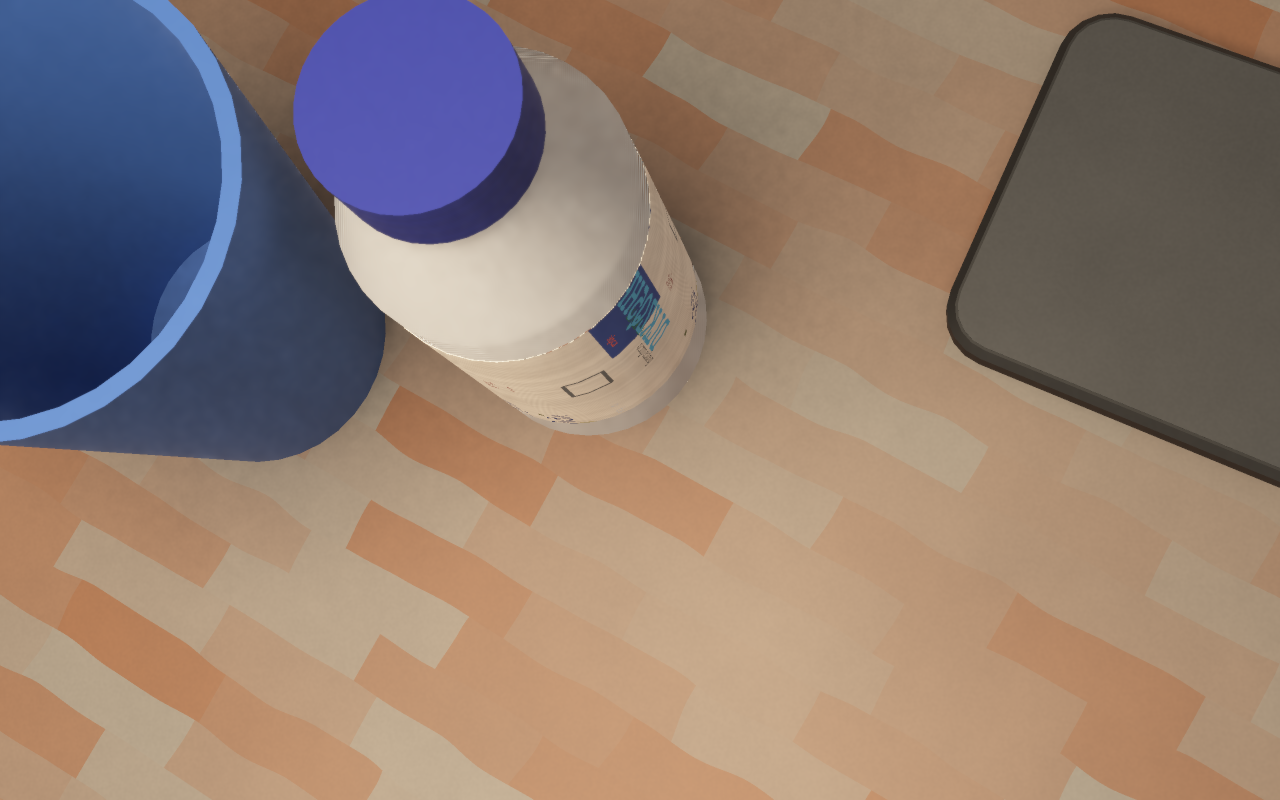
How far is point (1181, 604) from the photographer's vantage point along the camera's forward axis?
0.938ft

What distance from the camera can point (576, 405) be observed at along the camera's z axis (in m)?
0.278

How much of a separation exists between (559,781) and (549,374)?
9.1cm

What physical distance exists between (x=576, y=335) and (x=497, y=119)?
51mm

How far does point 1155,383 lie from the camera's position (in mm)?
286

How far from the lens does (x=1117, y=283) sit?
29.0 cm

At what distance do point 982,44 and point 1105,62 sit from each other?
25mm

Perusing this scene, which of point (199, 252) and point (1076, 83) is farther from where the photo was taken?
point (199, 252)

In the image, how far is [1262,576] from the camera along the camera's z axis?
28.4 centimetres

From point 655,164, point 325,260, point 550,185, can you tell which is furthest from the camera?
point 655,164

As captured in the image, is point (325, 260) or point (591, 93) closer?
point (591, 93)

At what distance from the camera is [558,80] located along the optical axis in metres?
0.221

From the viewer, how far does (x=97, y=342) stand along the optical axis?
0.306 meters

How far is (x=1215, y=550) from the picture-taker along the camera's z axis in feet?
0.940

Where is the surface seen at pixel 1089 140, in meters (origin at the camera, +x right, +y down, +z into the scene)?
(0.086, -0.049, 0.296)

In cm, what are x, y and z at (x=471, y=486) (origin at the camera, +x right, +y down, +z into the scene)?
(-3.4, 1.7, 31.2)

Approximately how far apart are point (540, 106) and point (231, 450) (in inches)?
4.55
